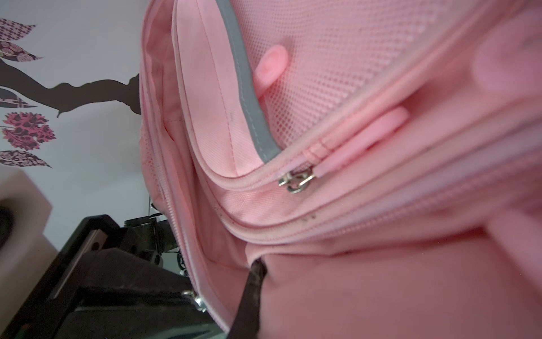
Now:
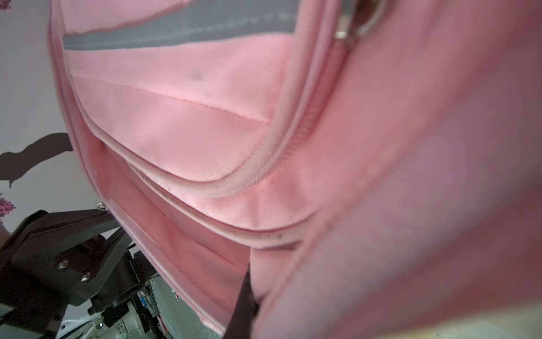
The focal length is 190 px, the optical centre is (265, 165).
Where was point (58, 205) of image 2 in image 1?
[96, 149]
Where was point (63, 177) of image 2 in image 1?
[109, 123]
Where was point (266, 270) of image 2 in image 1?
moved
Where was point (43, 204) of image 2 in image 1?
[84, 143]
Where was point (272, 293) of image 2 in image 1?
moved
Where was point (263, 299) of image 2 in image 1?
moved
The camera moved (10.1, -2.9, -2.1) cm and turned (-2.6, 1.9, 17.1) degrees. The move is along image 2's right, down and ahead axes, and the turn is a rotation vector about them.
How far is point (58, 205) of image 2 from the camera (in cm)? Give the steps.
In image 1: (96, 149)
Lens distortion: small
Without the rotation = (96, 149) rotated by (2.6, -1.9, -17.1) degrees = (86, 193)
Shift in x = 86 − 58 = 28 px
Pixels from centre = 86 − 265 = -179 px
Depth = (focal length × move right − pixels from centre × move ahead) / shift = (190 × 10.1 − (-179) × (-2.1)) / 28 = (1919 − 375.9) / 28 = 1543.1 / 28 = 55.1 cm
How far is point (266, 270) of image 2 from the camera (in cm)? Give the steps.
In image 1: it moved, so can't triangulate
Depth by eye ≈ 7.7 cm
